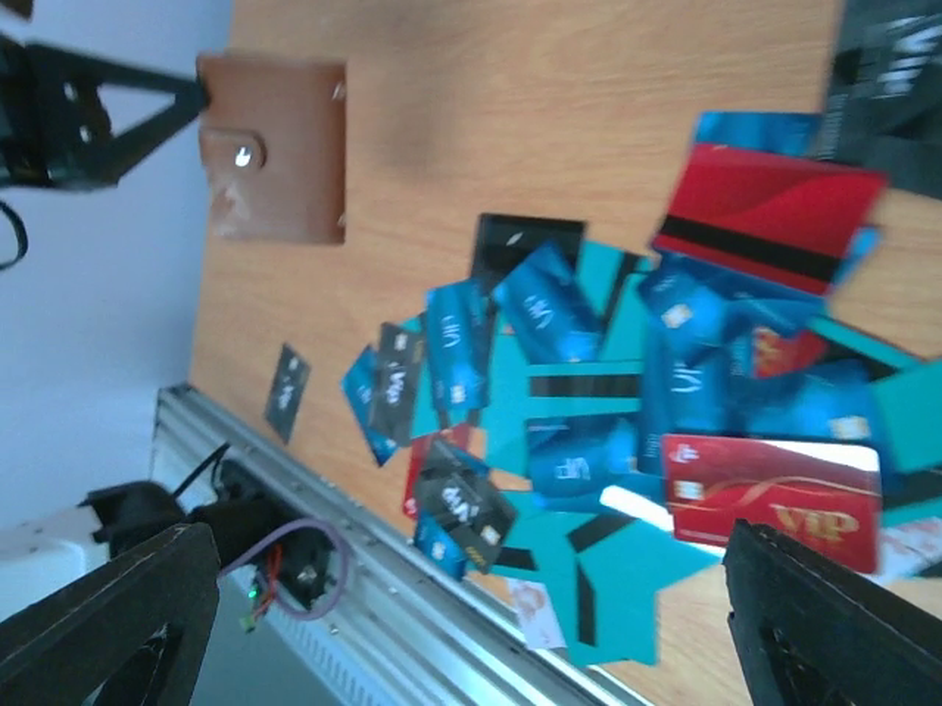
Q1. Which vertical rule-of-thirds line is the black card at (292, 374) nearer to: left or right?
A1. left

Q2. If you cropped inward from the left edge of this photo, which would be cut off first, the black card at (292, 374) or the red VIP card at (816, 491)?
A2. the black card

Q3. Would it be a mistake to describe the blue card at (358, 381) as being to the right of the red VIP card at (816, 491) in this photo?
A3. yes

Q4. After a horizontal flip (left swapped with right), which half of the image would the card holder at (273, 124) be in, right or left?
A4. right

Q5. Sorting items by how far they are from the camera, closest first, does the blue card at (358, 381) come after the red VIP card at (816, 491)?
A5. yes

